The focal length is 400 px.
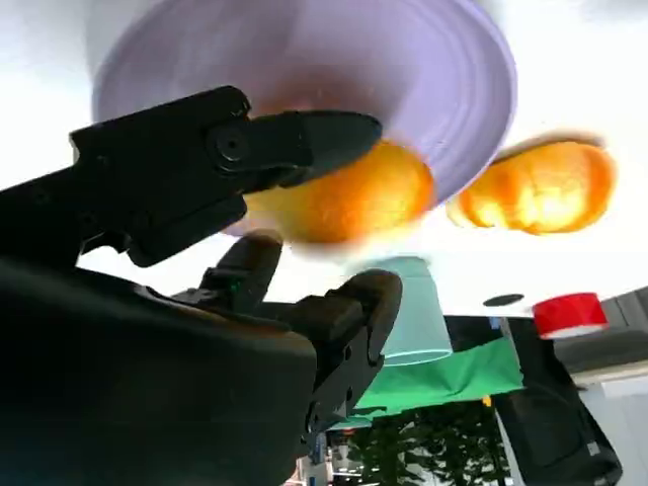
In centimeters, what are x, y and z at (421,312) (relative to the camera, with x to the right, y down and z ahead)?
(9.3, 6.3, 38.0)

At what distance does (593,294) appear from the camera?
56.9 cm

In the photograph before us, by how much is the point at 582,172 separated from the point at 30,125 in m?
0.303

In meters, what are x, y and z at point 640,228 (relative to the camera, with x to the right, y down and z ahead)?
(0.306, -0.018, 0.380)

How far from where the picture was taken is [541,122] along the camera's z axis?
0.234 meters

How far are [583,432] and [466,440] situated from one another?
3.053 metres

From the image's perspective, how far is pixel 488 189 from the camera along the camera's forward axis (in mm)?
253

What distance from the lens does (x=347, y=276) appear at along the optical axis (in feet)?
1.426

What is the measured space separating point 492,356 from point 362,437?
345.7 cm

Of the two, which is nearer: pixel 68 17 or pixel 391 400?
pixel 68 17

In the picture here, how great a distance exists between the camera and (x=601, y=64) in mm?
198

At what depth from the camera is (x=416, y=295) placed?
1.272 ft

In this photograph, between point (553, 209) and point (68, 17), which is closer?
point (68, 17)

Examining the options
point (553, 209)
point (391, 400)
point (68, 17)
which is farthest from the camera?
point (391, 400)

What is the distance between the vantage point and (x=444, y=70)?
0.182m

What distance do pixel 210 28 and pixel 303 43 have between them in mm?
38

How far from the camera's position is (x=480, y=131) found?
0.678 feet

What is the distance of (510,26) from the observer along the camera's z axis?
176 millimetres

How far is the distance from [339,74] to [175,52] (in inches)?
2.84

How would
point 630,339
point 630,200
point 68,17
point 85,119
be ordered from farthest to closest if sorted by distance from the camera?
point 630,339 → point 630,200 → point 85,119 → point 68,17

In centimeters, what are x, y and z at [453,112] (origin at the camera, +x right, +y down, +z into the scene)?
(6.7, -7.0, 20.6)

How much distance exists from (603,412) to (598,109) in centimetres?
190.0

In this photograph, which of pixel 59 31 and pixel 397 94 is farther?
pixel 397 94
